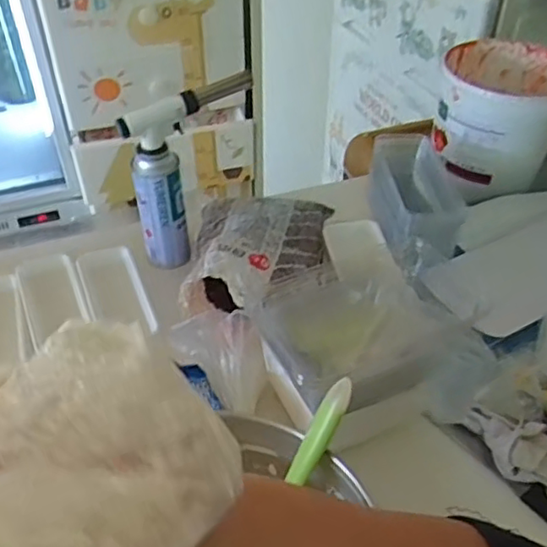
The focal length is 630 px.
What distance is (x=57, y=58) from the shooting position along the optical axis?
1.999m

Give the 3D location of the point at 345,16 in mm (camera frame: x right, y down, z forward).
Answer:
(172, -616, 1617)

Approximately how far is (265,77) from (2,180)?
1.090 meters

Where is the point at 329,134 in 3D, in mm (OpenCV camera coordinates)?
(156, -387, 1851)

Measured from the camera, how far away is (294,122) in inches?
78.28

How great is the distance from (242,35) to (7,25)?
0.787 m

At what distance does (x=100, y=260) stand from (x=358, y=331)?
0.428 meters

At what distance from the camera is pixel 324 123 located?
1858mm

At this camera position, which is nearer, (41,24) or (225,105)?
(41,24)

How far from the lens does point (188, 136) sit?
2.145 meters

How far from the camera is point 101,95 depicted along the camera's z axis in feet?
6.892

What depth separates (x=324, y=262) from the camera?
903mm

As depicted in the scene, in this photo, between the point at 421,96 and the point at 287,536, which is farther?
the point at 421,96

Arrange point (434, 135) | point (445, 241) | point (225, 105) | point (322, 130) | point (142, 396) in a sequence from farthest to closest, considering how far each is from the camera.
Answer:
point (225, 105) → point (322, 130) → point (434, 135) → point (445, 241) → point (142, 396)

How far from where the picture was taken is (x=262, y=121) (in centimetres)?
212.9

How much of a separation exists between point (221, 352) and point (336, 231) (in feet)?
1.008

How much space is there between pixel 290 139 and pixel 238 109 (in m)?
0.281

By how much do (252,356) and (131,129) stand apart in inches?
12.92

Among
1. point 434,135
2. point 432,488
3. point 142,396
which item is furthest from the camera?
point 434,135

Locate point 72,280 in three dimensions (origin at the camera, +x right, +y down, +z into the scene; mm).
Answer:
(-292, 11, 916)

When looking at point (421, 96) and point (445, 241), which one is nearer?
point (445, 241)

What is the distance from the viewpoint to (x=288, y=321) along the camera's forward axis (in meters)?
0.741

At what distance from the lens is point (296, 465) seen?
0.470 m
